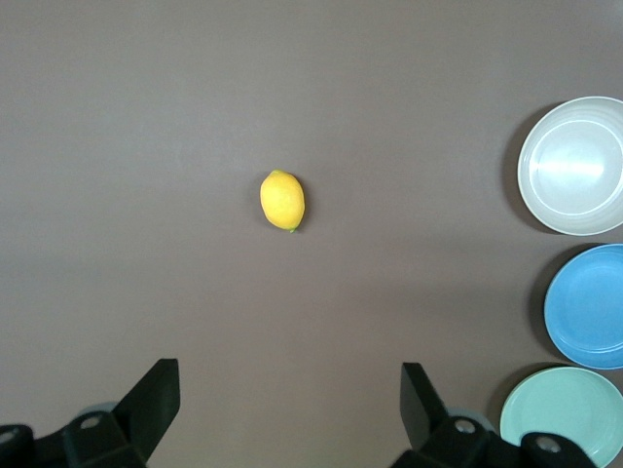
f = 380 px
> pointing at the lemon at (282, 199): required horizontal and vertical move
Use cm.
left by 3.5 cm, then up by 8.4 cm
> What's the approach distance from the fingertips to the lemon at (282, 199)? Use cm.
38.1 cm
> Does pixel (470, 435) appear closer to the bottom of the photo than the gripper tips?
yes
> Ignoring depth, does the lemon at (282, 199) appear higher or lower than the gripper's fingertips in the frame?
higher
